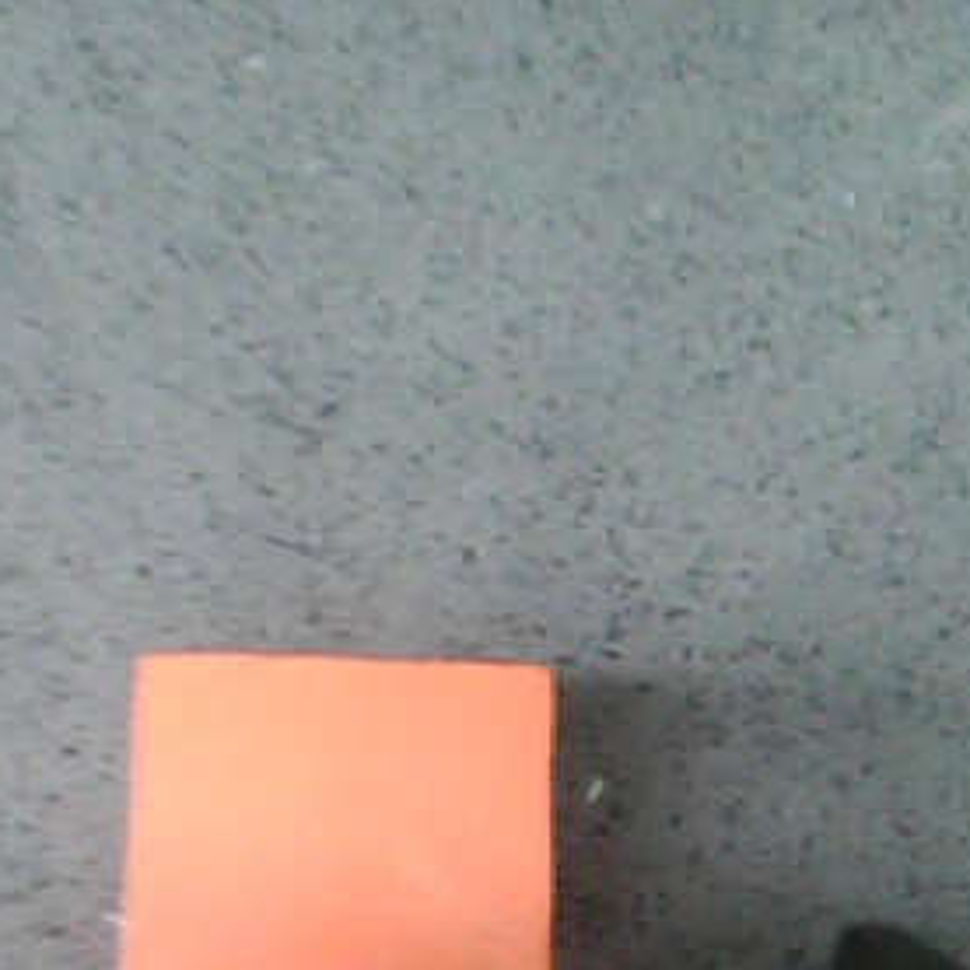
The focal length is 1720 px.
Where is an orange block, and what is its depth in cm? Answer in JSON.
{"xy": [341, 831], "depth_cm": 23.7}
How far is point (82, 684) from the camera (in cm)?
30.8
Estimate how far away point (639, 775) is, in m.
0.303
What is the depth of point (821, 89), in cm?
35.6
